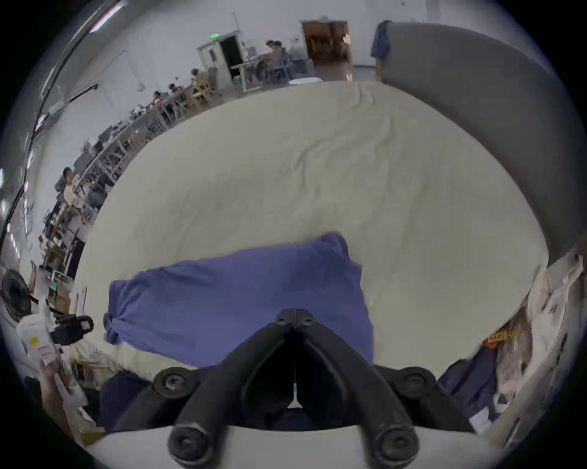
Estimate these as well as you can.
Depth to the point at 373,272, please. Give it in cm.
Roughly 23.2 cm
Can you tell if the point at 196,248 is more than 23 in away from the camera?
No
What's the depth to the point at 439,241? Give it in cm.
Roughly 23.0 cm
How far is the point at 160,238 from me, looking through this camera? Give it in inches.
Roughly 13.6 in
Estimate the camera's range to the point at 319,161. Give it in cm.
Roughly 37.6 cm
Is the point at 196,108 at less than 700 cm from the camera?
Yes
